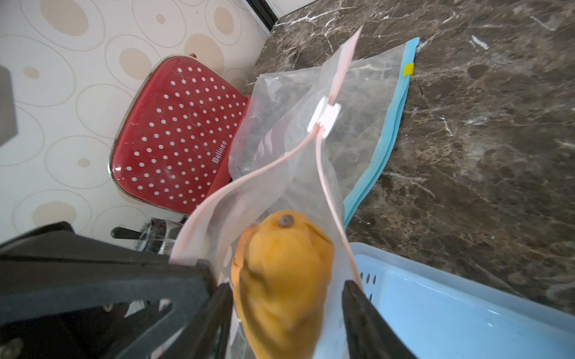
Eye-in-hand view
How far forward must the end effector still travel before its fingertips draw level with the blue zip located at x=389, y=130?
17.1 centimetres
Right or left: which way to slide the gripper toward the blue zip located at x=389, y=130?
right
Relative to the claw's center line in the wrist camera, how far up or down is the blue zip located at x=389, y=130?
up by 3.0 centimetres
